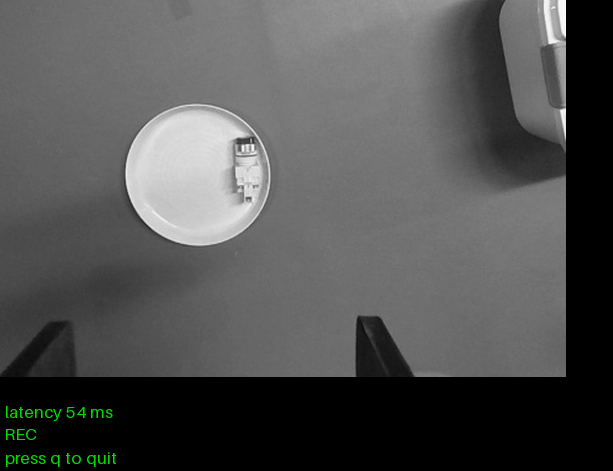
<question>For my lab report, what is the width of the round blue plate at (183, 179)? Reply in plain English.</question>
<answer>187mm or so.</answer>
